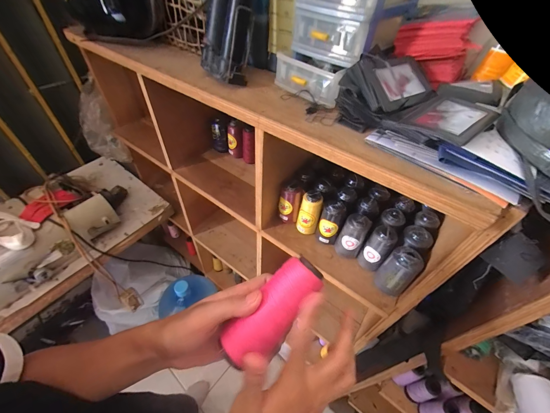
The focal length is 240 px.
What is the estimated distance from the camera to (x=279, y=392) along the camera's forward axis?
199 mm

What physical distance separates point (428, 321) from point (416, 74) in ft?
1.464

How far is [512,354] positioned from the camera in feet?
1.353

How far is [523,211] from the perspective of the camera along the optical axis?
0.260m

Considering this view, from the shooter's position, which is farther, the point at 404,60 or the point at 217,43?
the point at 217,43

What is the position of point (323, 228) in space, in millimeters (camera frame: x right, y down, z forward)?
(105, 48, 519)

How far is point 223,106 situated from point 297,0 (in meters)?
0.194

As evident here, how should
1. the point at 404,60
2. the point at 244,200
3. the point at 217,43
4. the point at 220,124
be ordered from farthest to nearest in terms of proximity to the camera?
the point at 220,124
the point at 244,200
the point at 217,43
the point at 404,60

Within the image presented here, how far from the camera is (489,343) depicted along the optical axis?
431 millimetres

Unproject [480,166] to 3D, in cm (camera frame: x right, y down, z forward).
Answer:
(23.4, -4.6, 27.5)

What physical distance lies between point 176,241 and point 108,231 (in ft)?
1.583

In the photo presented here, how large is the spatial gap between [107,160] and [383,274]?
1.151 metres

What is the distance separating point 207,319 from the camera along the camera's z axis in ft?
0.698

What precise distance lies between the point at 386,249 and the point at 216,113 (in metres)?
0.552

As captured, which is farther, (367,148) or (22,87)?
(22,87)

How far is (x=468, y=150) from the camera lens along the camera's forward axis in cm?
27.8

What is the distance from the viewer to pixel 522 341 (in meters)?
0.388

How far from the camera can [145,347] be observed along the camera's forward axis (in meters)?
0.236

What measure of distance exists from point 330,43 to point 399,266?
38.5cm

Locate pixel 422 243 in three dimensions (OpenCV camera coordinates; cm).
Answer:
(27.7, 6.9, 45.4)

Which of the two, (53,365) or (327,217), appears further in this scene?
(327,217)

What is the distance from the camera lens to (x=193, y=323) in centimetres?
21.3

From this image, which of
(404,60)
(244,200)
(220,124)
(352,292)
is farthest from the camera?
(220,124)
